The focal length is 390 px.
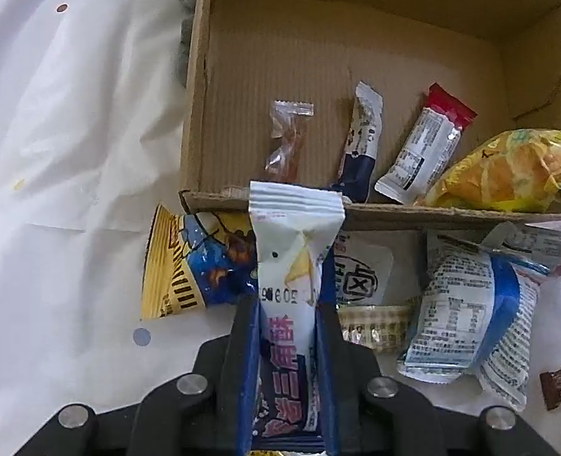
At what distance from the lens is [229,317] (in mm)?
214

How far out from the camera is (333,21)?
269 mm

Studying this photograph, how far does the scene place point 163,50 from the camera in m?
0.27

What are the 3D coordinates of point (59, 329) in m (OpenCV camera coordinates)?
(-0.126, 0.059, 0.192)

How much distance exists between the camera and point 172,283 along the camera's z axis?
6.69 inches

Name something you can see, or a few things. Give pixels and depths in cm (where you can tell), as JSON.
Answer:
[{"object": "clear brown packet", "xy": [287, 142]}, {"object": "blue-white packet", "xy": [472, 320], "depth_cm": 19.1}, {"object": "yellow-blue bag", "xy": [188, 269], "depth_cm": 17.2}, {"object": "red-topped bar", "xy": [428, 149], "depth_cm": 25.8}, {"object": "yellow bag", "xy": [510, 171], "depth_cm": 18.7}, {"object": "blue-white stick", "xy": [361, 142], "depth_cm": 25.3}]

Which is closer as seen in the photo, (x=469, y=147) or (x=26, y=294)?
(x=26, y=294)

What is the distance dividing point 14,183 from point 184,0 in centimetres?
20.5

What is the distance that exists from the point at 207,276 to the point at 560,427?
28.7cm

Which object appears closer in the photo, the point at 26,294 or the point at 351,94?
the point at 26,294

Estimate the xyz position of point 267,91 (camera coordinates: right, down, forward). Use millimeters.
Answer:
(-9, -93, 255)

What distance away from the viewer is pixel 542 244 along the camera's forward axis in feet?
0.78

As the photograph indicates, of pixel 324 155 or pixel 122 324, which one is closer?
pixel 122 324

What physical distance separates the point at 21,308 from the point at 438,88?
0.33 m

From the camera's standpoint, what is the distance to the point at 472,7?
25.3cm

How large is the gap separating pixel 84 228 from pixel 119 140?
6.5cm

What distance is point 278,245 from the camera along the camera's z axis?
11.0 centimetres

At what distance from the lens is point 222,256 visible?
180mm
